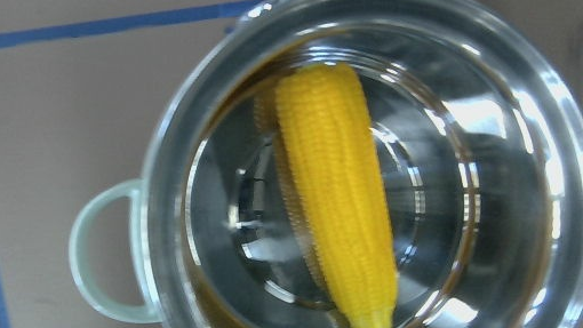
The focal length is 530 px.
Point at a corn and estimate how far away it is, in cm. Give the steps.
Location: (322, 114)
Edges: (305, 219), (384, 200)
Span in the image = √((384 − 305)² + (219 − 200)²) = 81 px
Physical span ≈ 4.6 cm
Depth = focal length × physical span ÷ span in the image = 530 × 4.6 ÷ 81 = 30.1 cm
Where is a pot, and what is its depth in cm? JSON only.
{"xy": [477, 124], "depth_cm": 30.4}
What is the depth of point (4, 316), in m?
0.375
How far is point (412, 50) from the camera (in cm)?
28.9
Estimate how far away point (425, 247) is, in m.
0.351
